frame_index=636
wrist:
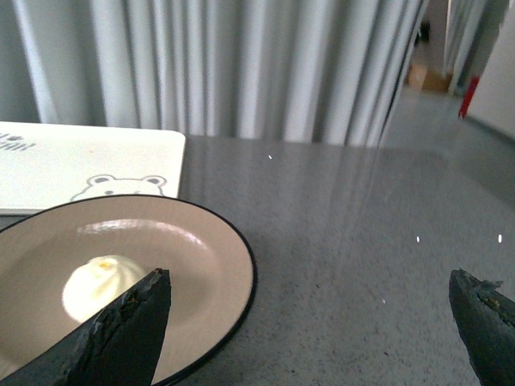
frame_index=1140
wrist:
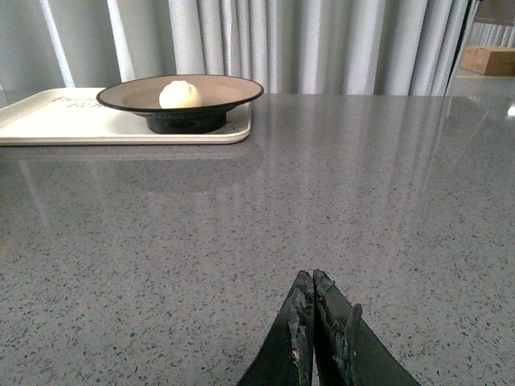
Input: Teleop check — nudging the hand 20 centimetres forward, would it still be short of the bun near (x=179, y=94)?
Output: Yes
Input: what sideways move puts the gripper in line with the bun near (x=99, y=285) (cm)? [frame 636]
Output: left: 13.1
